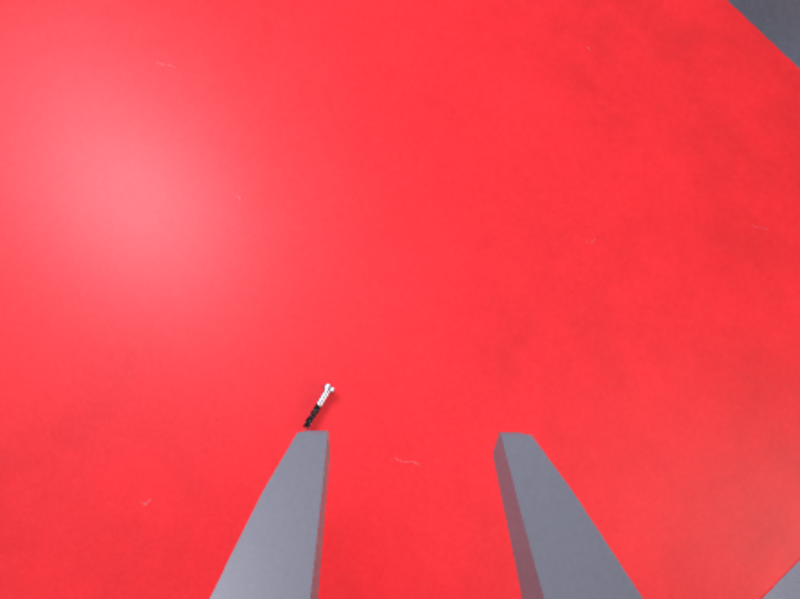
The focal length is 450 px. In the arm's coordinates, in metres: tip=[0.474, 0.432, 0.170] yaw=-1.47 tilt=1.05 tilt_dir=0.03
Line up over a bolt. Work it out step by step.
Bolt: at (320, 404)
Spot straight below the gripper: (371, 457)
Offset right in the image ~ -0.023 m
Offset up in the image ~ 0.021 m
Image right, in the arm's axes = (cos(yaw), sin(yaw)) = (cos(-1.47), sin(-1.47)) = (0.101, -0.995)
Image up, in the arm's axes = (-sin(yaw), cos(yaw)) = (0.995, 0.101)
Move = offset right * image right + offset up * image up = -0.023 * (0.101, -0.995) + 0.021 * (0.995, 0.101) = (0.019, 0.025) m
New position = tip + move = (0.474, 0.432) + (0.019, 0.025) = (0.493, 0.457) m
Length of the move = sqrt(0.019**2 + 0.025**2) = 0.031 m
Lined up before moving (within 0.02 m)? 0.031 >= 0.02, so no
